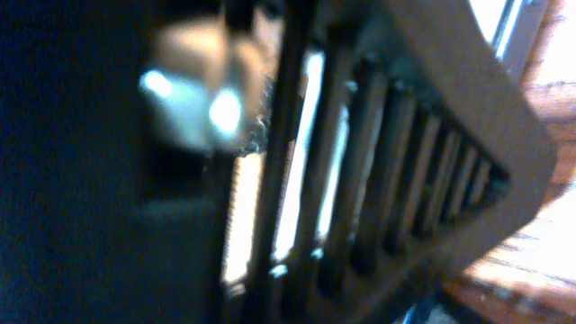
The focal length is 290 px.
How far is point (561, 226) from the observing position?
0.069 meters

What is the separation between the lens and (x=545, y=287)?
0.235 ft

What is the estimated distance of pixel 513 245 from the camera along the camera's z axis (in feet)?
0.251

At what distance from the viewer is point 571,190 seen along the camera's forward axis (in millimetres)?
68

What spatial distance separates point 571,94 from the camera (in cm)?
6.8

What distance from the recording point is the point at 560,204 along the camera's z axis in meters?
0.070

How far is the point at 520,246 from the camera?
75mm

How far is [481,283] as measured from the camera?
0.082 meters

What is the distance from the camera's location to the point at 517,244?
0.076 metres
